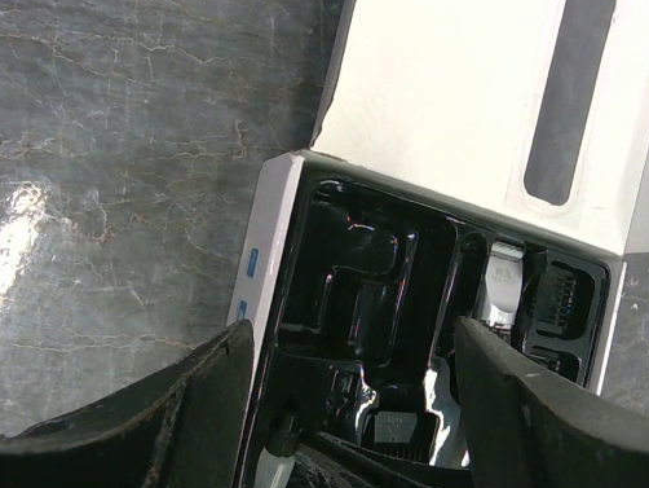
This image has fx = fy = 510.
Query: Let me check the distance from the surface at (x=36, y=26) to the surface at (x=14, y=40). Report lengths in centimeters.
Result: 1.2 centimeters.
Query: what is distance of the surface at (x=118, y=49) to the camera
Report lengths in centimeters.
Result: 27.5 centimeters.
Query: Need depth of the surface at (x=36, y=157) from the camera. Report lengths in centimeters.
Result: 26.2 centimeters.
